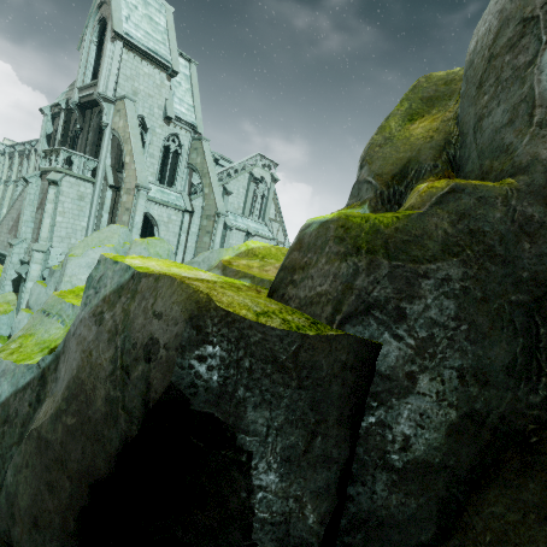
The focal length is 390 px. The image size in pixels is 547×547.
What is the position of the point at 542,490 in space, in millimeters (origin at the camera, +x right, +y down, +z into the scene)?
(1439, 1175, 2149)

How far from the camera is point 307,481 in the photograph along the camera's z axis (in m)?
2.12

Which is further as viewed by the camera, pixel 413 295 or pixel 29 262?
pixel 29 262

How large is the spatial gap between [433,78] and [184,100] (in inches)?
1209

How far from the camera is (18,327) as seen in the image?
67.9 ft

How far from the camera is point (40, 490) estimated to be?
8.28 ft

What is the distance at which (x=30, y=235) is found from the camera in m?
25.5

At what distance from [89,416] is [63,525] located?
0.75 metres

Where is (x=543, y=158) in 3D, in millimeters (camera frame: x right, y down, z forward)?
(1566, -666, 2390)

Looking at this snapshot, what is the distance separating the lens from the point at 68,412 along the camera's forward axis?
95.4 inches

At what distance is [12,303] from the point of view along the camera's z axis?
80.2 feet

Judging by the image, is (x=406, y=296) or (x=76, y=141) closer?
(x=406, y=296)

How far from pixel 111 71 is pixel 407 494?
96.8 feet

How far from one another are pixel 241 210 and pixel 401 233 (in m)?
36.7

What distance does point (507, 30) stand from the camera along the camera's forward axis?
2.88m

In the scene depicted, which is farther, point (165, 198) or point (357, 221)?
point (165, 198)

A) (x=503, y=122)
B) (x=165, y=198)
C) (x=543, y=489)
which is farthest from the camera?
(x=165, y=198)

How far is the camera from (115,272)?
2595 mm

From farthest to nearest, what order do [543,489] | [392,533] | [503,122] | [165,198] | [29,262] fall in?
[165,198] → [29,262] → [503,122] → [392,533] → [543,489]

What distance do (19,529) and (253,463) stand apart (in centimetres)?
204

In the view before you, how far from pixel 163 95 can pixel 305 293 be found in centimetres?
3083

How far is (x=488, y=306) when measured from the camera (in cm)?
234

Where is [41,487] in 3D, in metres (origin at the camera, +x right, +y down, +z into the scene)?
(-1.61, 1.49, 2.52)
